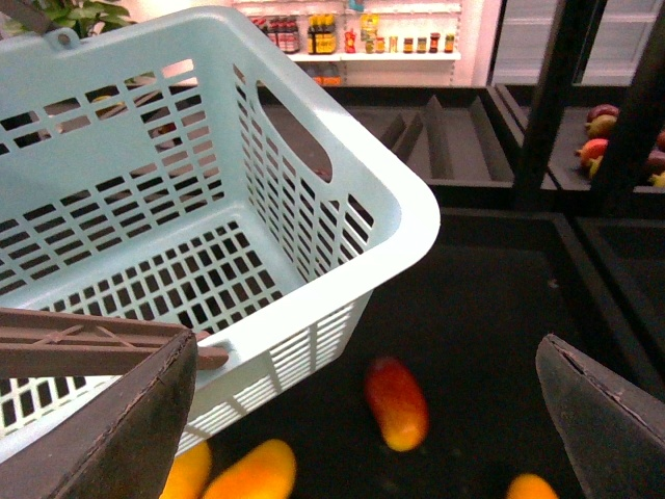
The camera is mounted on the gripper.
1. How far away from the viewer does point x=70, y=101 sit?
32.3 cm
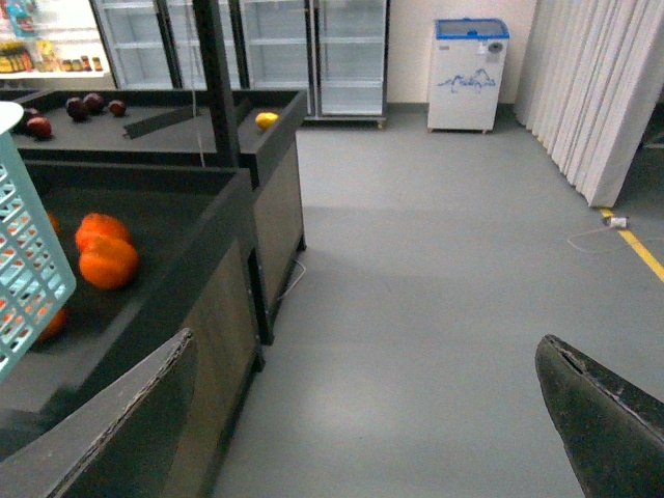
2. How far away from the viewer does point x=161, y=427 sit?
8.2 cm
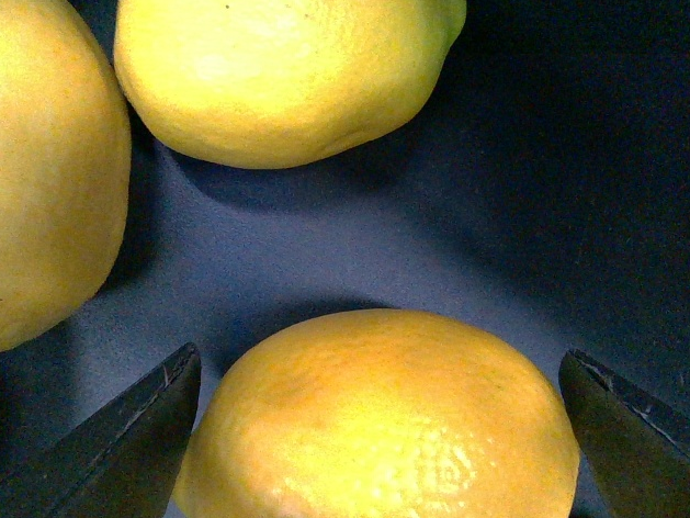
3. How far away from the viewer does the lemon at pixel x=387, y=413 sit?
7.4 cm
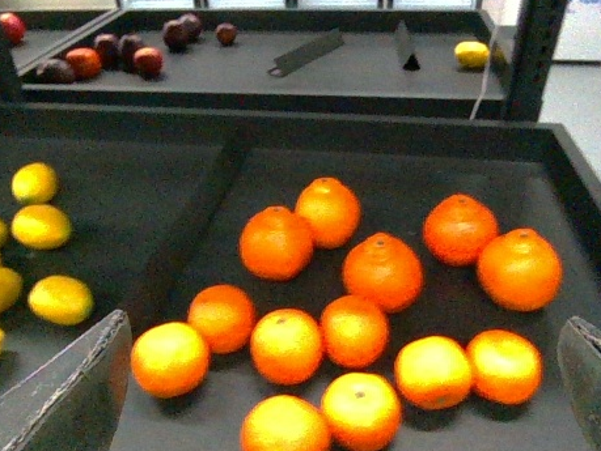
4. How far away from the viewer does point x=118, y=326 sit?
9.4 cm
